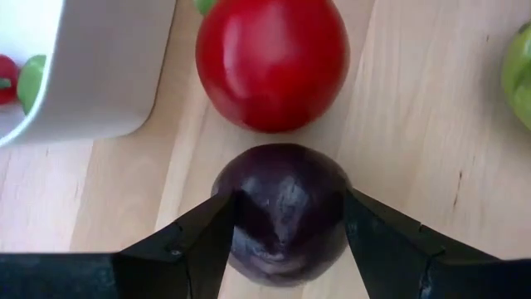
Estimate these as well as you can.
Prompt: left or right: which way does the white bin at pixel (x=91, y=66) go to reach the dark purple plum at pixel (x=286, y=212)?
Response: Right

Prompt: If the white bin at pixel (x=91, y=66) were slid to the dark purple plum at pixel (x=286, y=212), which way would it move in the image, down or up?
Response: Down

